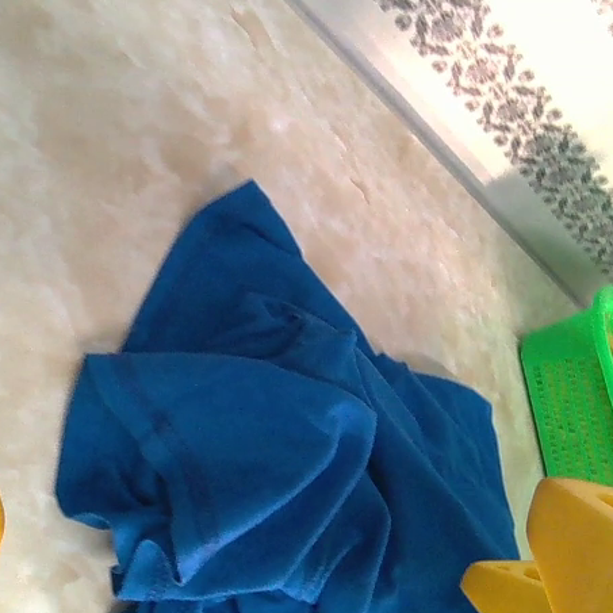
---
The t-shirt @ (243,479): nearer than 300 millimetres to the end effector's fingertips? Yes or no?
Yes.

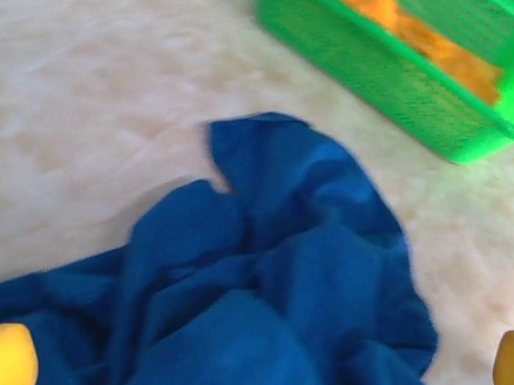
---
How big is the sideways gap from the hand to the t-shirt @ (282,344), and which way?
9 millimetres to the right.

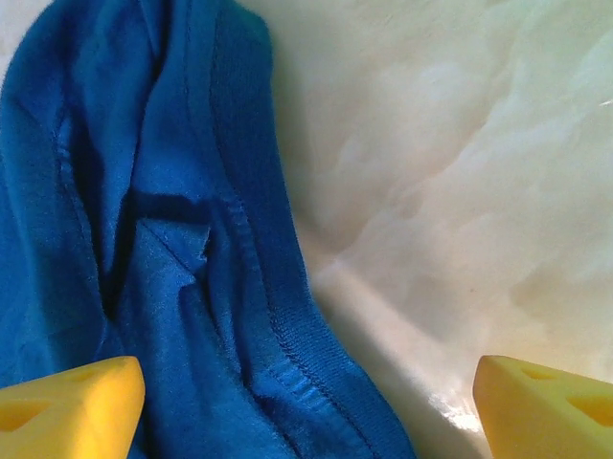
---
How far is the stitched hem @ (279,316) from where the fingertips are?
21 millimetres.

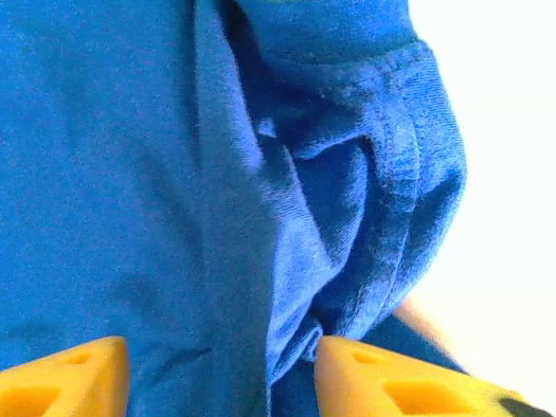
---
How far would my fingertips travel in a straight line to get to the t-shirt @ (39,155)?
125 millimetres.

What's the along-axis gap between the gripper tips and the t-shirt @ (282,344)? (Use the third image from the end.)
104 millimetres.

